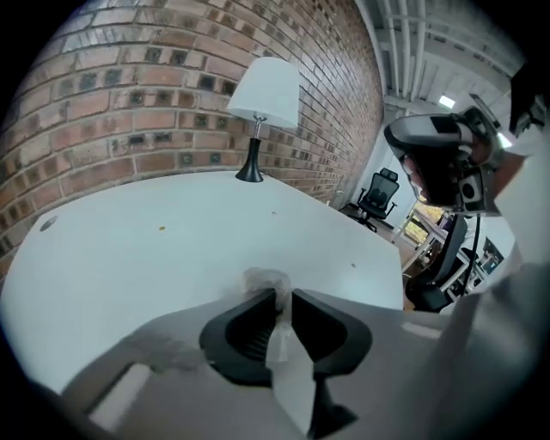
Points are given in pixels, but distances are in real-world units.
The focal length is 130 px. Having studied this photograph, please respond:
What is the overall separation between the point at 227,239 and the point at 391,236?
3273 mm

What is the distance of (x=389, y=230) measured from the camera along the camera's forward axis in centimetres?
249.5

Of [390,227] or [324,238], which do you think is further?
[390,227]

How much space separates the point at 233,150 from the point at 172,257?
441 millimetres

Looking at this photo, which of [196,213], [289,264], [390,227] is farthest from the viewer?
[390,227]

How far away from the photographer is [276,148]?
574mm

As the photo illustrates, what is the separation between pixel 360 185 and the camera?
8.755 ft

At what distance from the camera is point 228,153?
1.398 feet

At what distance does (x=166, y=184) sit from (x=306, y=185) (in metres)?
0.88

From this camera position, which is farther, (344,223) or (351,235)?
(344,223)

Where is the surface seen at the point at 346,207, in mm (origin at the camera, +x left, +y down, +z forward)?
(-1565, -365, 2783)

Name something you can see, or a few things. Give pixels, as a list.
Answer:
- crumpled white tissue (268, 282)
- table (129, 249)
- white-shaded lamp (265, 94)

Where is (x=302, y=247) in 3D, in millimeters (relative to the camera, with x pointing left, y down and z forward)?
(-36, 38, 199)

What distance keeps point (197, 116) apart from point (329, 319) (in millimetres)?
510

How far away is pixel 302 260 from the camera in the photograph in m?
0.18

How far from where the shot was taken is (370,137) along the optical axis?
1.73m

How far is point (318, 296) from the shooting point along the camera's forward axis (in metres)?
0.09

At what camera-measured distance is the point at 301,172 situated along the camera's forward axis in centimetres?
82.5
